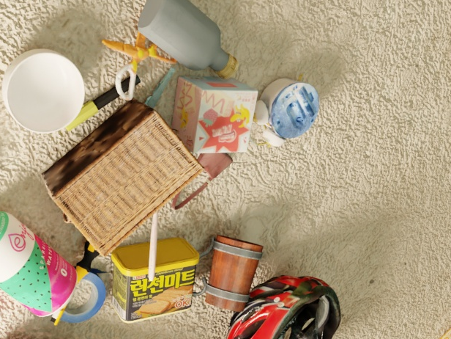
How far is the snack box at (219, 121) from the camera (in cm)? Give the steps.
Endpoints: (172, 116), (253, 116)
Actual span ≈ 11.8 cm
Span in pixels = 253 - 172 = 81 px
Focal length ≈ 670 px
Depth = focal length · actual span / span in pixels = 670 · 11.8 / 81 = 97.6 cm
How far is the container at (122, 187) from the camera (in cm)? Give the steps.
Endpoints: (67, 221), (171, 129)
Actual span ≈ 19.0 cm
Span in pixels = √((171 - 67)² + (221 - 129)²) = 139 px
Depth = focal length · actual span / span in pixels = 670 · 19.0 / 139 = 91.6 cm
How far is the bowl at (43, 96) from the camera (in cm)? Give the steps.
Endpoints: (43, 48), (43, 133)
Actual span ≈ 10.9 cm
Span in pixels = 133 - 48 = 85 px
Depth = focal length · actual span / span in pixels = 670 · 10.9 / 85 = 85.9 cm
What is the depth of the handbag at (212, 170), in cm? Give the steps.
Endpoints: (172, 207), (228, 153)
Actual span ≈ 12.1 cm
Span in pixels = √((228 - 172)² + (207 - 153)²) = 78 px
Depth = focal length · actual span / span in pixels = 670 · 12.1 / 78 = 103.9 cm
